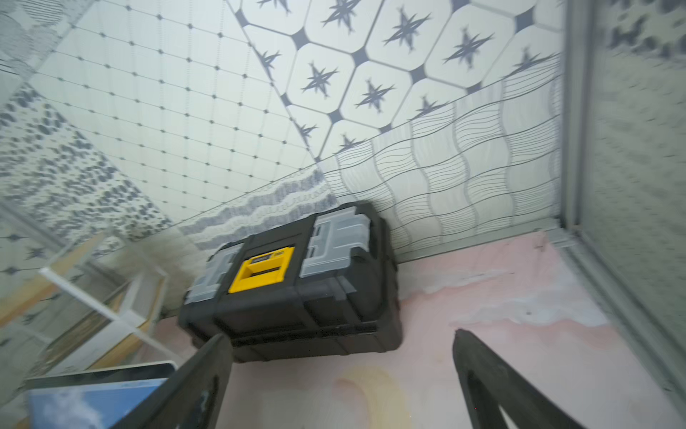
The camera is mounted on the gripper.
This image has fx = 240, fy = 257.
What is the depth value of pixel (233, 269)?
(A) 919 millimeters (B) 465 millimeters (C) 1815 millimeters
(B)
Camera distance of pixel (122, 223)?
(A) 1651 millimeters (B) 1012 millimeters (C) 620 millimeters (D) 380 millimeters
(C)
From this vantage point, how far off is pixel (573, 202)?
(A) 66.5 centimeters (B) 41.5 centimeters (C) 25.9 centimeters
(B)
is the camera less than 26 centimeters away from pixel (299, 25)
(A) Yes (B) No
(B)
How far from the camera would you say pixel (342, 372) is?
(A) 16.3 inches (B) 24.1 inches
(A)
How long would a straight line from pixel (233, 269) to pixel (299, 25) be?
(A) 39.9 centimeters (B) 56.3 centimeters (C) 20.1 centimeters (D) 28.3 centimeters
(A)
